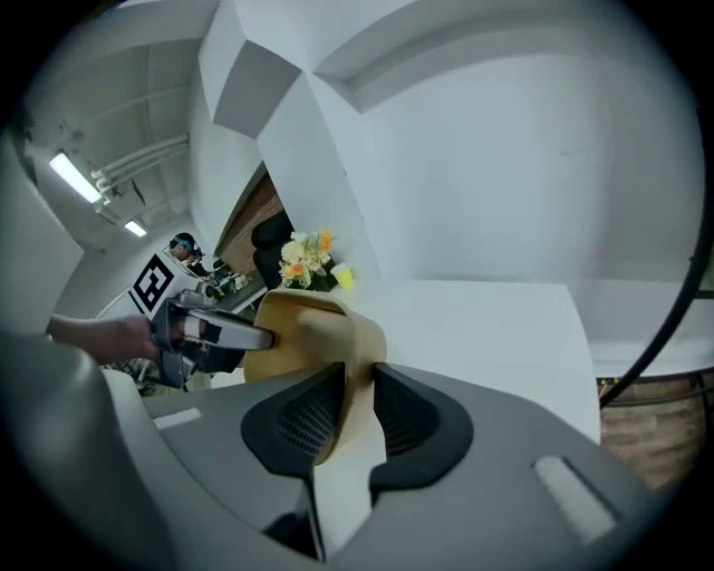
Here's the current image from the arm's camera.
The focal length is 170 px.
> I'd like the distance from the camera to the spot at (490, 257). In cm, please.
The camera is 48.4 centimeters from the spot at (490, 257).
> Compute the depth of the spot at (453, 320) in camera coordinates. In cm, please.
It's roughly 32.3 centimeters from the lens.
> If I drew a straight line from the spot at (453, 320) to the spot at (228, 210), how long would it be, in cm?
Somewhere around 187.7 centimeters.
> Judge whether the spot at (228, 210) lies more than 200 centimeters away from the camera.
No
